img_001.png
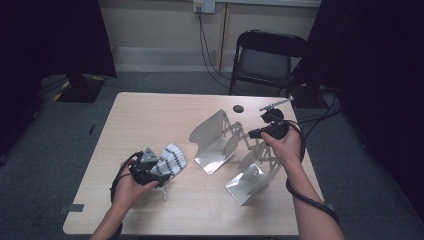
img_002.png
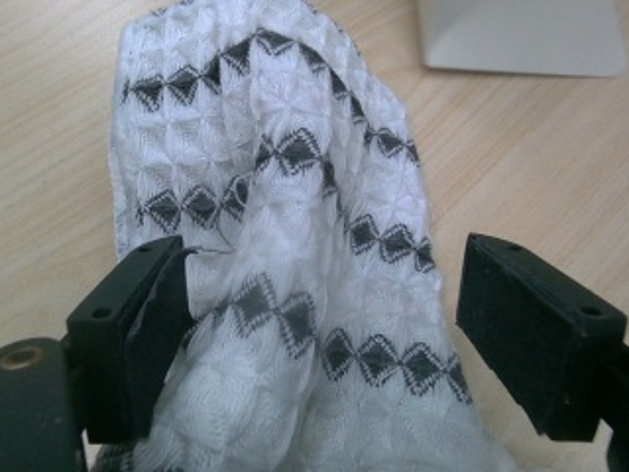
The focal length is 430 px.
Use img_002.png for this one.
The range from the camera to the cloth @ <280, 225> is 9.1 centimeters.
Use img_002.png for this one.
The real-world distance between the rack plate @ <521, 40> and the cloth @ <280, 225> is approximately 15.9 centimeters.
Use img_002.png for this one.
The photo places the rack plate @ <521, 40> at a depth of 18.8 centimeters.
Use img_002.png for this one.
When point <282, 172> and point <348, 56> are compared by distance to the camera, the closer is point <282, 172>.
